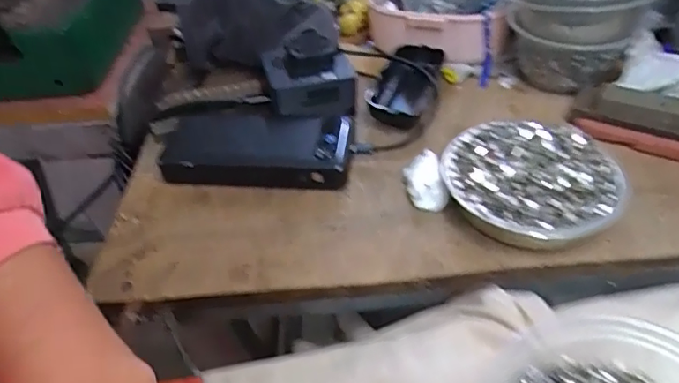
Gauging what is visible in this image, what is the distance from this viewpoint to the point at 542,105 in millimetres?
489

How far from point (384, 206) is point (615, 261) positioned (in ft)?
0.523

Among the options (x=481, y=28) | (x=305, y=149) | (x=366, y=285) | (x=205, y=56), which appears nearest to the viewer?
(x=366, y=285)

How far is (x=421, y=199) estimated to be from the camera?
1.268ft

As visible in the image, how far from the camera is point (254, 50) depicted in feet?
1.770

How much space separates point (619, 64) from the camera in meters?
0.458

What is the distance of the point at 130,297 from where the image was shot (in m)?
0.352

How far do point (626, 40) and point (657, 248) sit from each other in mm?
201

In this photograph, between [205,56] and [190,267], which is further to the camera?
[205,56]

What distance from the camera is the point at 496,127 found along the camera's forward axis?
0.405m

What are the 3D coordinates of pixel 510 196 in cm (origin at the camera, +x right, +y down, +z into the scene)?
(11.5, 0.3, 35.3)

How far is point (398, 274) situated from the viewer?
349 mm

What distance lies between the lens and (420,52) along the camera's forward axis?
0.514 metres

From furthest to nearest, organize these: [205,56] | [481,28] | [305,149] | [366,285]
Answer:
[205,56], [481,28], [305,149], [366,285]

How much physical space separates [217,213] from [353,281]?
0.427ft

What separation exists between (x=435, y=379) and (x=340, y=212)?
138mm

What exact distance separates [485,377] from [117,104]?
0.515 metres

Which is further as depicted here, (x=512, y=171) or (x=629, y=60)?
(x=629, y=60)

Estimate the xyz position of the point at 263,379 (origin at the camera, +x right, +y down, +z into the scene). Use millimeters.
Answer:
(-49, 120, 334)

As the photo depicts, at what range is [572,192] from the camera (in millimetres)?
362

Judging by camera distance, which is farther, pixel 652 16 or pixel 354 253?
pixel 652 16

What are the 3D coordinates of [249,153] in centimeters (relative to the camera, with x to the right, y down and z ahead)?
(-7.2, -3.1, 42.2)

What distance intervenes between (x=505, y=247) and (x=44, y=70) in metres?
0.587
